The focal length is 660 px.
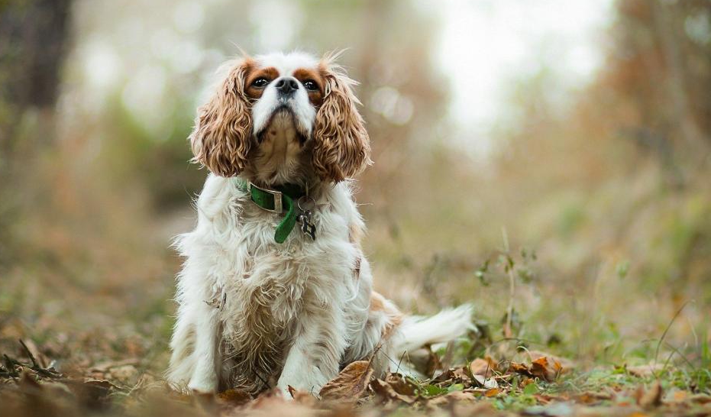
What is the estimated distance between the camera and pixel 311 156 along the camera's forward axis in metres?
3.40

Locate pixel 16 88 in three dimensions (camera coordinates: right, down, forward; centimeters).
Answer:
(-372, -132, 728)

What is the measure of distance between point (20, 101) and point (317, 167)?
5.60m

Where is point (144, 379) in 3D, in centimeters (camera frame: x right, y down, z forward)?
(-99, 81, 311)

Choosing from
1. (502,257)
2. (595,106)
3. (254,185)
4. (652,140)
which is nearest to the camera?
(254,185)

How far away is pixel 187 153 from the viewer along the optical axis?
558 inches

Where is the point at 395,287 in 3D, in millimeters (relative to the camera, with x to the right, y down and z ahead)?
(346, 688, 5703)

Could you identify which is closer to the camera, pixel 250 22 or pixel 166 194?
pixel 166 194

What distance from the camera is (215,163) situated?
10.8 feet

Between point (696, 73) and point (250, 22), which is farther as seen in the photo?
point (250, 22)

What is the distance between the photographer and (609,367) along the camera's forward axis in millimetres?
3535

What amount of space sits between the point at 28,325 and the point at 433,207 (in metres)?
8.76

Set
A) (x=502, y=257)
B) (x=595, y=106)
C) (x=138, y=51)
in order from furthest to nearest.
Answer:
(x=138, y=51) > (x=595, y=106) > (x=502, y=257)

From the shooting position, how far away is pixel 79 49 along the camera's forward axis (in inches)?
571

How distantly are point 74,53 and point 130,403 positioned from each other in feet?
33.0

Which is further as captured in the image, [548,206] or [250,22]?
[250,22]

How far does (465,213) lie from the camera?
1163 cm

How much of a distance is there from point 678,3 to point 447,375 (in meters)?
6.32

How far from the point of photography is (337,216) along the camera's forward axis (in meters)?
3.25

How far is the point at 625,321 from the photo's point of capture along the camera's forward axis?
5.20 metres

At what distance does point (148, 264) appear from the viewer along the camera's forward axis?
8657 mm

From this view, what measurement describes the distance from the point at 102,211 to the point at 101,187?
1.22 feet

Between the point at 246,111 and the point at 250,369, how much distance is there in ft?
4.31
